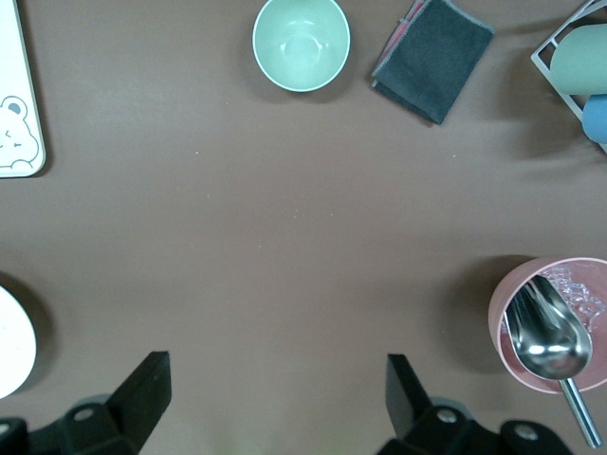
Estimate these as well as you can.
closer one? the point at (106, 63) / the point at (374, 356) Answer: The point at (106, 63)
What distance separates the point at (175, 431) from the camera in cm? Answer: 61.7 centimetres
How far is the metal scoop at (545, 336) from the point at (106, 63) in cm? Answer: 71.2 centimetres
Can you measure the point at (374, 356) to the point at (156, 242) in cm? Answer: 38.4 centimetres
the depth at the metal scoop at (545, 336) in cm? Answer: 50.1 centimetres
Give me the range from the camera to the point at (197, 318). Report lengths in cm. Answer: 57.6 centimetres
